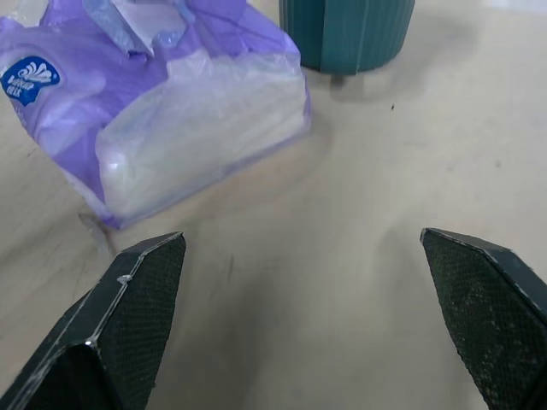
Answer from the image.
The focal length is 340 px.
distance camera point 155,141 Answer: Depth: 0.110 m.
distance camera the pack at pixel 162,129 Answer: Depth: 0.110 m.
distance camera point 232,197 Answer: Depth: 0.129 m.
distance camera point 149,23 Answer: Depth: 0.111 m.
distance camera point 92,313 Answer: Depth: 0.060 m.
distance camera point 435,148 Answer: Depth: 0.139 m.
